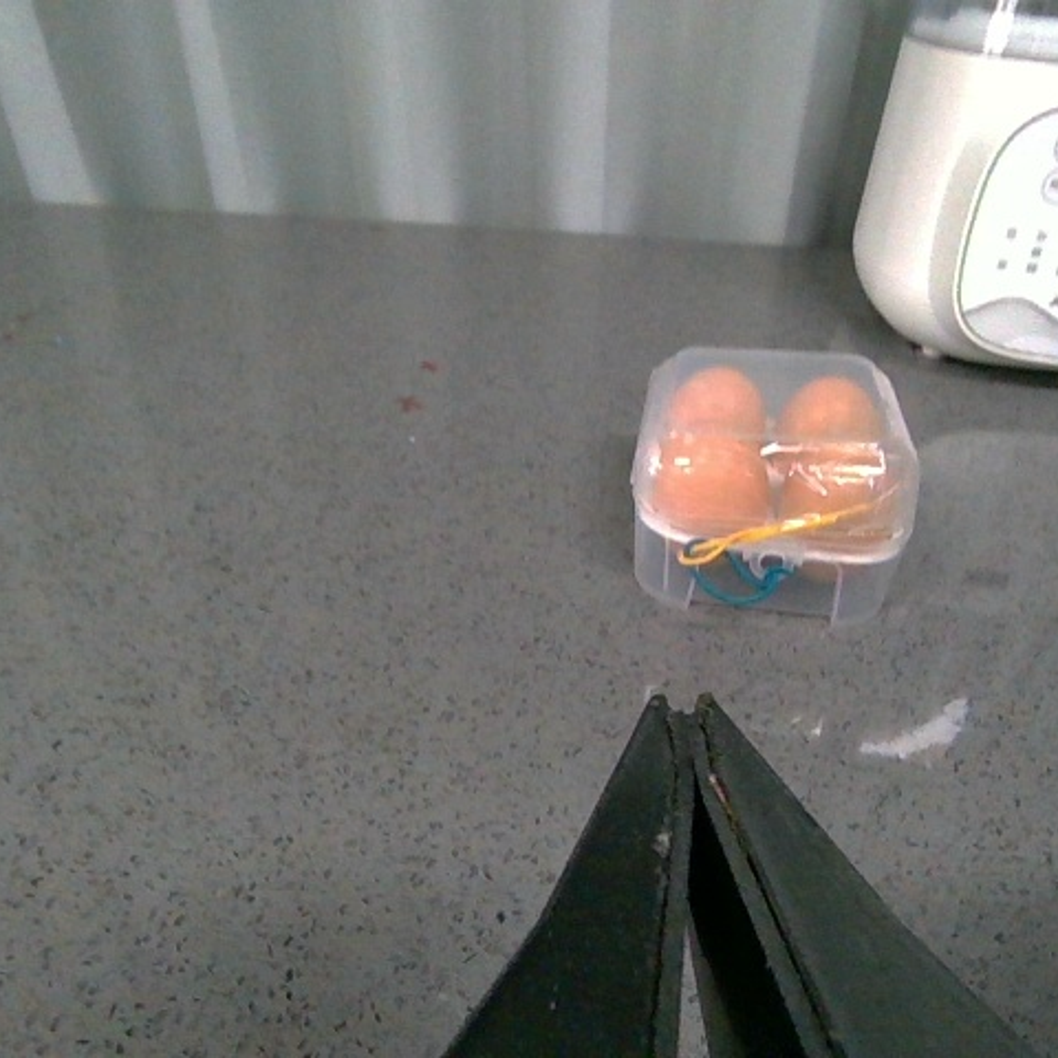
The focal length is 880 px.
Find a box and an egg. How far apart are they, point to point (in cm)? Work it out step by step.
Box: at (774, 483), depth ≈ 30.6 cm
Egg: at (710, 474), depth ≈ 30.3 cm
Offset across the image ≈ 2.3 cm
Depth offset = 30.6 - 30.3 = 0.3 cm
Straight-line distance = √(offset across the image² + depth offset²) = √(2.3² + 0.3²) = 2.3 cm
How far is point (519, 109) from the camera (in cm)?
68.7
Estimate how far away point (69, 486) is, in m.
0.374
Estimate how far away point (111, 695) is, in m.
0.275
